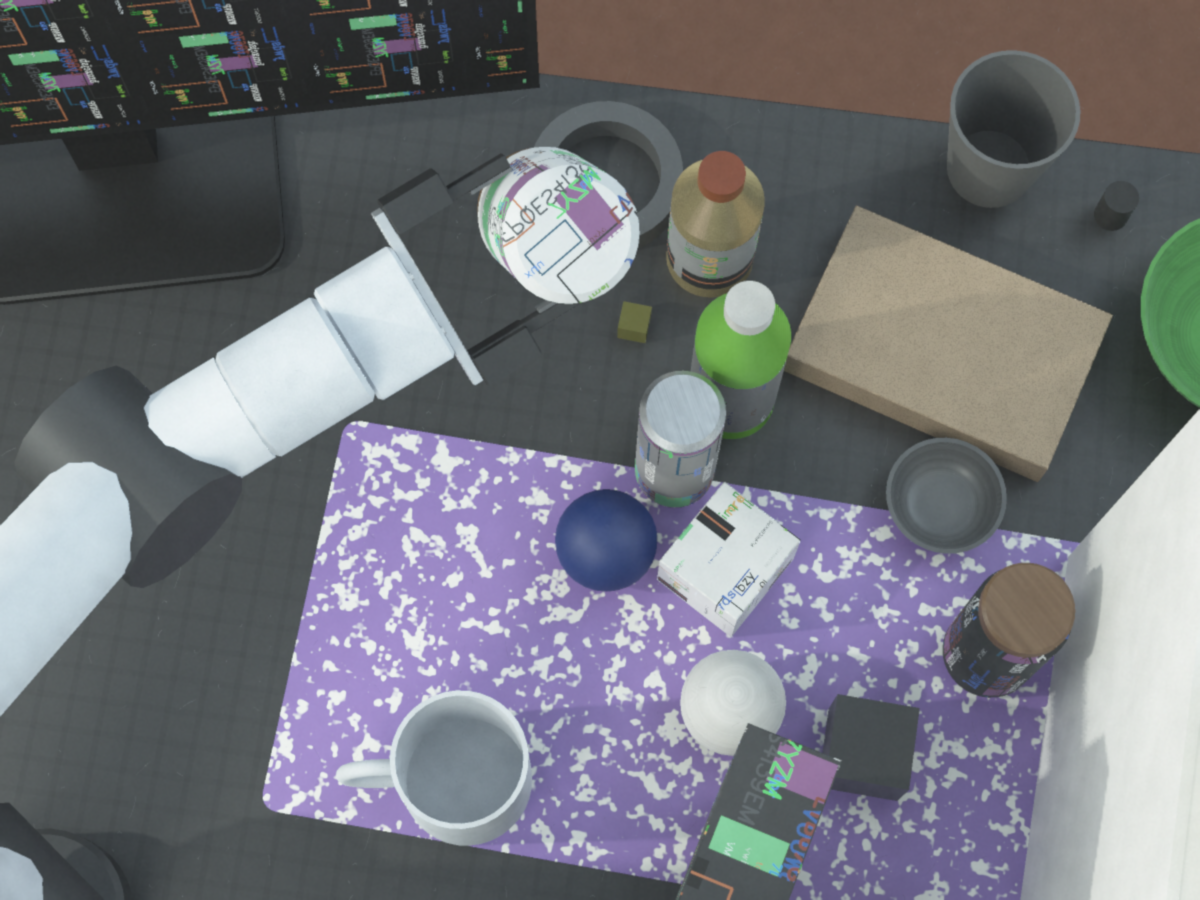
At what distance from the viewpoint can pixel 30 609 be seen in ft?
3.303

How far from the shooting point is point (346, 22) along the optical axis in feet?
4.260

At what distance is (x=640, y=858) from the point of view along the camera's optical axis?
1344 mm

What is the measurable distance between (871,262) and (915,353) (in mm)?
71

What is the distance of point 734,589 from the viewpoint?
134.1cm

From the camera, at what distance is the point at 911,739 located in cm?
131.5

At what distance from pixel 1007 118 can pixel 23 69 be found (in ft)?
2.173

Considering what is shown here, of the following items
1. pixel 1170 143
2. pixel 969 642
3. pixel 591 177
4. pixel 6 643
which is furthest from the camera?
pixel 1170 143

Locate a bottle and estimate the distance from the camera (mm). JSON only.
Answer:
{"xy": [743, 354], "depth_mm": 1293}

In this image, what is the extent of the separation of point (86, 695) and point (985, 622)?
1.898 feet

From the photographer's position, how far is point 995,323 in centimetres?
141.9

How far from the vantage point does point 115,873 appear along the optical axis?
1.310 metres

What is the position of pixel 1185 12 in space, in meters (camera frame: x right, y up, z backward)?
(0.702, 0.524, -2.533)

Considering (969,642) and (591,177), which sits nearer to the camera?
(591,177)

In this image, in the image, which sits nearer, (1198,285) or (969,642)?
(969,642)

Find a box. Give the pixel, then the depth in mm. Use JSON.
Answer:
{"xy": [727, 559], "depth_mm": 1347}

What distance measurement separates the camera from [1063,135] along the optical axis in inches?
55.69

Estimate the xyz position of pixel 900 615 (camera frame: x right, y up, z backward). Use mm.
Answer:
(198, -109, -1391)

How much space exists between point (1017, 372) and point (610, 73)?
1.194 metres
